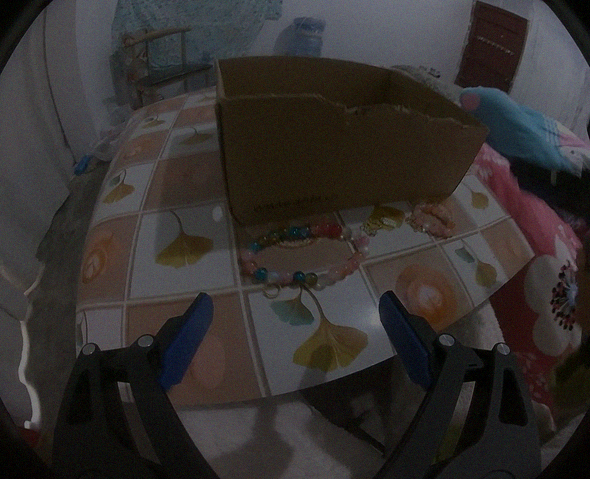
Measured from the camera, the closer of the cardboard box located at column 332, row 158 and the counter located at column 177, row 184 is the cardboard box.
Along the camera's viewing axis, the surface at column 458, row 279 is 0.178 m out.
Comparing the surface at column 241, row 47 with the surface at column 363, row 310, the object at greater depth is the surface at column 241, row 47.
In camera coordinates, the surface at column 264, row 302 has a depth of 0.155 m.
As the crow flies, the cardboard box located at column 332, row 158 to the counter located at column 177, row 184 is 0.171 m.
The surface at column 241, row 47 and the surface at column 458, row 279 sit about 1.944 m from each other.
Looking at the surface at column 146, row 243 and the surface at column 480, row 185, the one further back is the surface at column 480, row 185.
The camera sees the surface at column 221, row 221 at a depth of 0.197 m.
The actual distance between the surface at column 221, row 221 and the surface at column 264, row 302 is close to 0.086 m.
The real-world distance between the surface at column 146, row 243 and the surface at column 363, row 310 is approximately 0.192 m.
